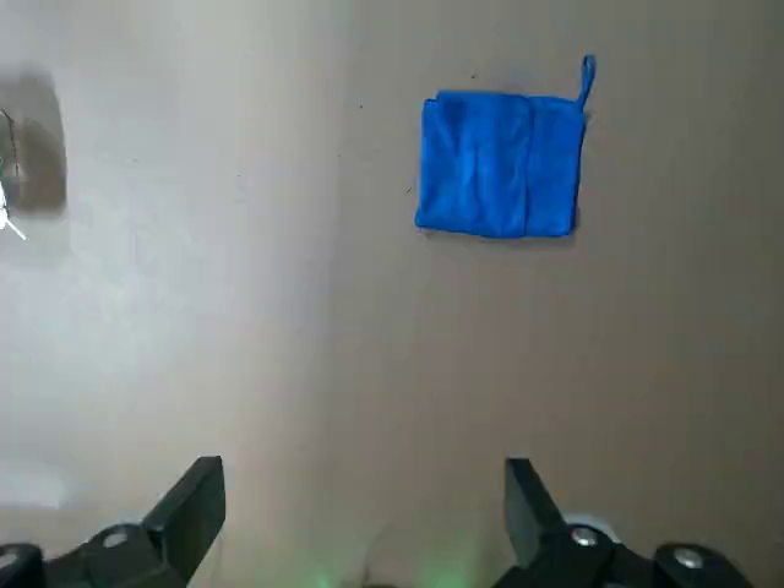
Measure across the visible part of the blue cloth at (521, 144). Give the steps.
Actual size ≈ 16.9 cm
Edge pixels: (423, 138), (581, 149)
Apparent size = √((581 - 423)² + (149 - 138)²) = 158 px
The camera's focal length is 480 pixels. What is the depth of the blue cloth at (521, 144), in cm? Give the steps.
Depth = focal length · actual size / apparent size = 480 · 16.9 / 158 = 51.3 cm
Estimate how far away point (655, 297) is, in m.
0.545
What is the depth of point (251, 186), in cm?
52.9
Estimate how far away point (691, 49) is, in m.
0.481
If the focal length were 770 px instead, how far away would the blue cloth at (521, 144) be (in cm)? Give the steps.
Depth = focal length · actual size / apparent size = 770 · 16.9 / 158 = 82.4 cm
